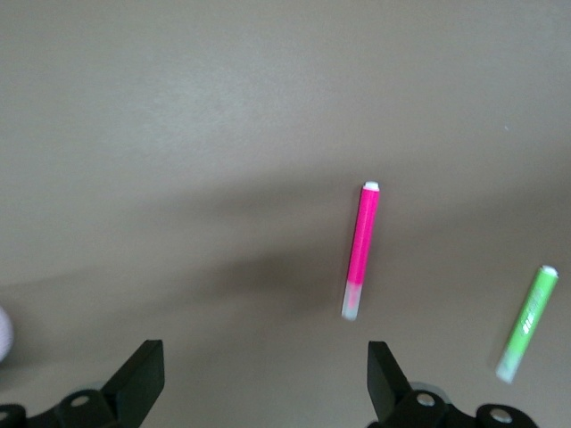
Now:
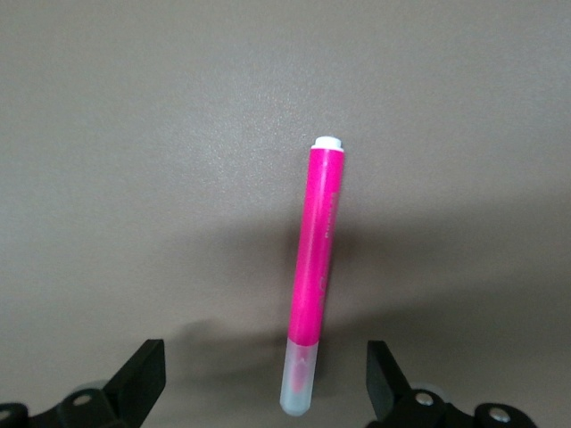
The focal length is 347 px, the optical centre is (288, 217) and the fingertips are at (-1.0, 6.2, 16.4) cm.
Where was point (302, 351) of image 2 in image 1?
[355, 286]
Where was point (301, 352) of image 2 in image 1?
[355, 287]
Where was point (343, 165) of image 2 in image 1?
[379, 198]
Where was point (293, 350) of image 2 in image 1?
[351, 286]
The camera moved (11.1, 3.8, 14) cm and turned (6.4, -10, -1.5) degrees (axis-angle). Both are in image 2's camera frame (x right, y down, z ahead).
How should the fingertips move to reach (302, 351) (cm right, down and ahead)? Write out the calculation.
Same point in image 1: (355, 286)
Lens distortion: small
Without the rotation = (355, 286) rotated by (-6.4, 10, 1.5) degrees = (421, 335)
Shift in x = 421 - 302 = 119 px
Pixels from centre = 421 - 288 = 133 px
Depth = (focal length * move right - pixels from centre * move ahead) / shift = (347 * 11.1 - 133 * 14) / 119 = (3851.7 - 1862) / 119 = 1989.7 / 119 = 16.7 cm
Right of the camera = (x - centre x) * depth / focal length = (302 - 288) * 16.7 / 347 = 0.7 cm
Down from the camera = (y - centre y) * depth / focal length = (351 - 217) * 16.7 / 347 = 6.4 cm
From the fingertips = (right, down, depth) - fingertips = (0.7, 6.4, 16.7) - (-1.0, 6.2, 16.4) = (1.7, 0.2, 0.3) cm
Between the fingers? yes
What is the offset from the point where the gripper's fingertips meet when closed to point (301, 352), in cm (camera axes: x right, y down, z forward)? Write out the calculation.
Same point in image 1: (355, 287)
Lens distortion: small
Without the rotation = (355, 287) rotated by (-6.4, 10, 1.5) degrees = (421, 336)
Shift in x = 421 - 301 = 120 px
Pixels from centre = 421 - 288 = 133 px
Depth = (focal length * move right - pixels from centre * move ahead) / shift = (347 * 11.1 - 133 * 14) / 120 = (3851.7 - 1862) / 120 = 1989.7 / 120 = 16.6 cm
Right of the camera = (x - centre x) * depth / focal length = (301 - 288) * 16.6 / 347 = 0.6 cm
Down from the camera = (y - centre y) * depth / focal length = (352 - 217) * 16.6 / 347 = 6.5 cm
From the fingertips = (right, down, depth) - fingertips = (0.6, 6.5, 16.6) - (-1.0, 6.2, 16.4) = (1.6, 0.3, 0.2) cm
Between the fingers? yes
